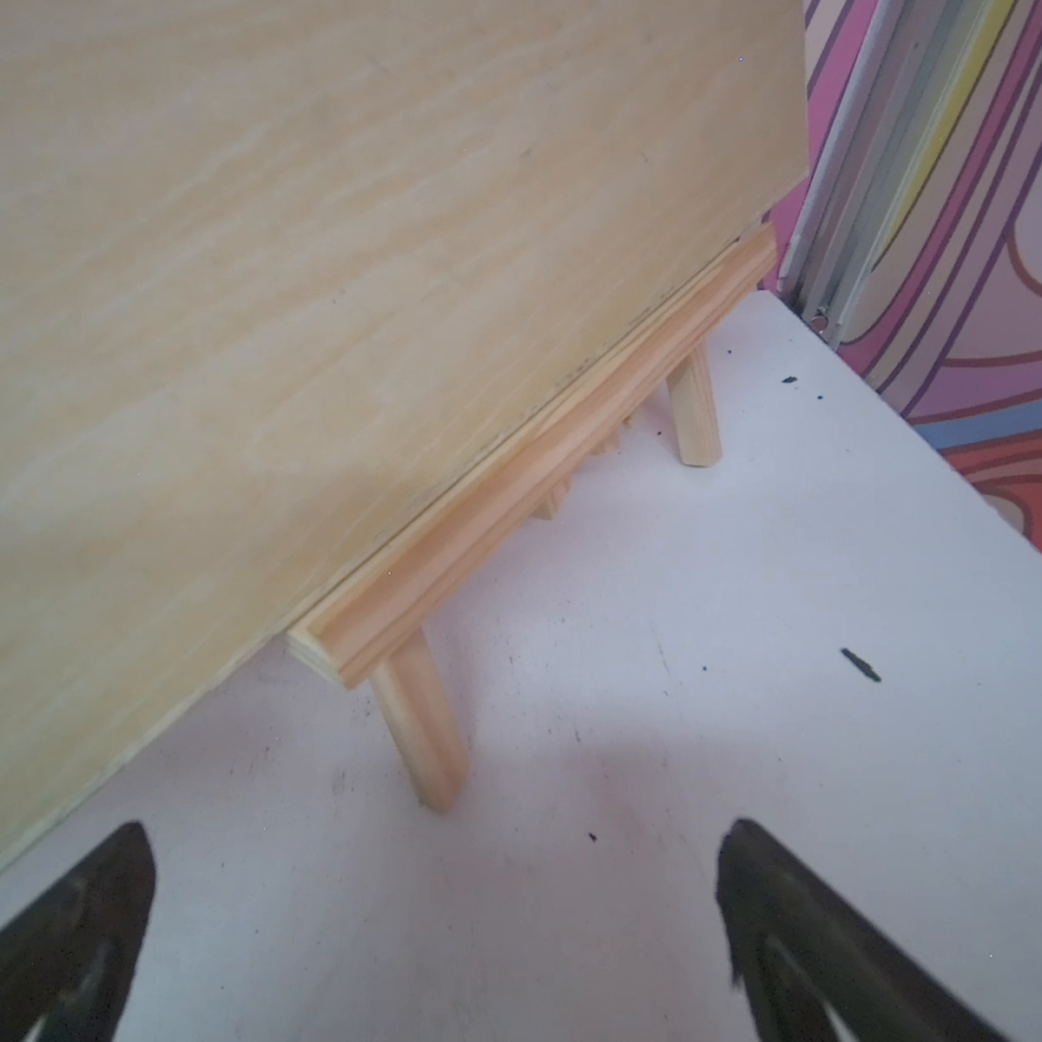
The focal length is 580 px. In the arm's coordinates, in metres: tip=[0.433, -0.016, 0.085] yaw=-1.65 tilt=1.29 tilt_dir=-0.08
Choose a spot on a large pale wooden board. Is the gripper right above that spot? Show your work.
Large pale wooden board: pixel (102, 294)
Spot straight below the gripper: (449, 976)
Error right in the image ≈ -0.050 m
Error up in the image ≈ 0.049 m
Image right, in the arm's axes = (cos(yaw), sin(yaw)) = (cos(-1.65), sin(-1.65)) = (-0.079, -0.997)
Image up, in the arm's axes = (-sin(yaw), cos(yaw)) = (0.997, -0.079)
Move = error right × image right + error up × image up = -0.050 × (-0.079, -0.997) + 0.049 × (0.997, -0.079) = (0.053, 0.046) m
New position = tip + move = (0.433, -0.016) + (0.053, 0.046) = (0.486, 0.030) m
Length of the move = √(0.053² + 0.046²) = 0.070 m
Lined up (within 0.02 m)? 0.070 ≥ 0.02, so no
